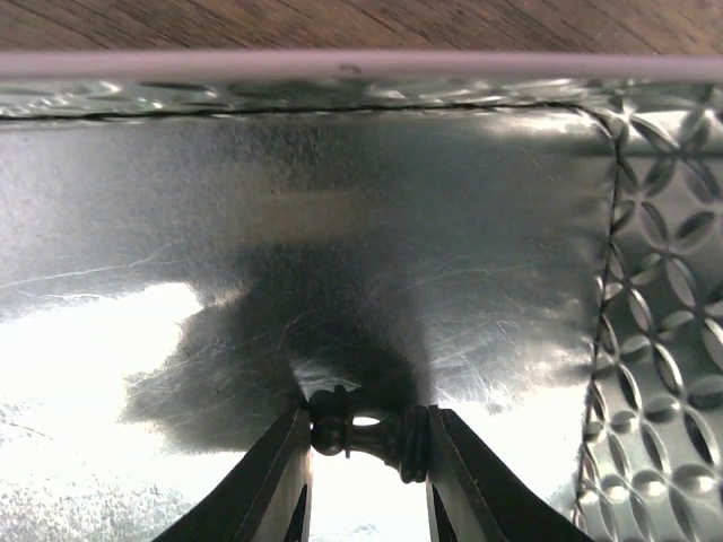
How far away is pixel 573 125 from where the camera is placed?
0.089 m

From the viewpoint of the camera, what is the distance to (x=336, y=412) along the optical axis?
0.313 ft

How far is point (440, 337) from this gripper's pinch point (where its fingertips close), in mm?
26

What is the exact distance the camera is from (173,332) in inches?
3.42

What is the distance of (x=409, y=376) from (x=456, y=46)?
6.8 centimetres

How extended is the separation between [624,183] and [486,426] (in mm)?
62

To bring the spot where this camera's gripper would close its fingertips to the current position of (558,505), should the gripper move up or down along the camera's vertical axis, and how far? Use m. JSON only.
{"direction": "down", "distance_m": 0.027}

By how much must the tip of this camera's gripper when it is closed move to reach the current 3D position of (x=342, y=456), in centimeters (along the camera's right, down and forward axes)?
(-0.6, 0.7, 0.7)

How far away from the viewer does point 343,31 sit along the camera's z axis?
0.263 feet

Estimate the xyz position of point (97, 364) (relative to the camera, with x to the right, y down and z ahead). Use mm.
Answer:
(-53, 18, 86)

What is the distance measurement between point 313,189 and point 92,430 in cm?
6.7

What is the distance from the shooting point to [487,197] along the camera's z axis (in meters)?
0.091

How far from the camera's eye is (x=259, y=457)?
0.069m

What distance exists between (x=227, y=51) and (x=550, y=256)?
0.252ft

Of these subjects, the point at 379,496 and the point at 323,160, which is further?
the point at 379,496

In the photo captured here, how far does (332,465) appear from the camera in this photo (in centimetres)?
10.2

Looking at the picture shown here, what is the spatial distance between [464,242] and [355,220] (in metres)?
0.024

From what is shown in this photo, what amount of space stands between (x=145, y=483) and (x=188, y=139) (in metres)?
0.074

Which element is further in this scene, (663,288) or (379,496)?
(379,496)

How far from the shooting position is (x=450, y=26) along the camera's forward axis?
0.083 m

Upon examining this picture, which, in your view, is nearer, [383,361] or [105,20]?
[105,20]

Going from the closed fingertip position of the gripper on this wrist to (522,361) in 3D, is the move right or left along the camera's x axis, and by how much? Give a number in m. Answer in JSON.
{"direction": "right", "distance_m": 0.036}

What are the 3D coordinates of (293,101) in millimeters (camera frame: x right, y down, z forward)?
(-12, -29, 74)

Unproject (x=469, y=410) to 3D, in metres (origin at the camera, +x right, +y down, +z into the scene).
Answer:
(0.024, 0.032, 0.103)

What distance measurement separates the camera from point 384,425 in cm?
9.7
